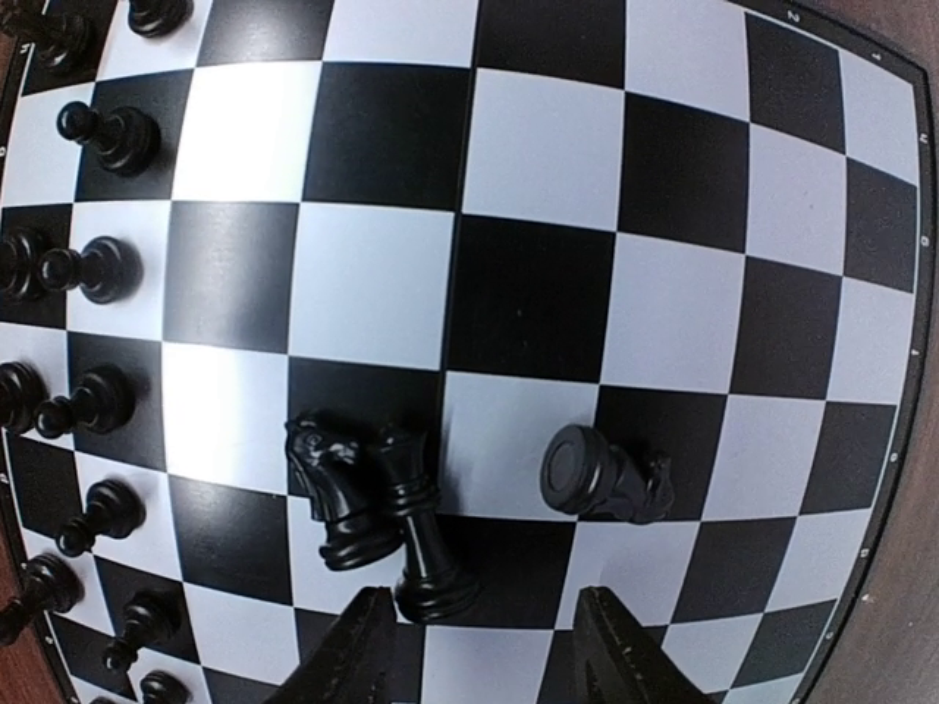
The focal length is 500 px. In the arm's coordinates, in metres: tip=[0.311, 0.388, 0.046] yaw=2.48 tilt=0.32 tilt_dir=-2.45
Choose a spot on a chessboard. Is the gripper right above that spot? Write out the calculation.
Chessboard: at (493, 223)
Where the gripper would land: (480, 580)
Offset right in the image ≈ 0.004 m
Offset up in the image ≈ 0.078 m
Image right, in the arm's axes = (cos(yaw), sin(yaw)) = (cos(2.48), sin(2.48)) = (-0.789, 0.614)
Image up, in the arm's axes = (-sin(yaw), cos(yaw)) = (-0.614, -0.789)
Move = offset right × image right + offset up × image up = 0.004 × (-0.789, 0.614) + 0.078 × (-0.614, -0.789) = (-0.051, -0.059) m
Goal = tip + move = (0.311, 0.388) + (-0.051, -0.059) = (0.260, 0.329) m
Distance to move = √((-0.051)² + (-0.059)²) = 0.078 m
Lined up (within 0.02 m)? 0.078 ≥ 0.02, so no
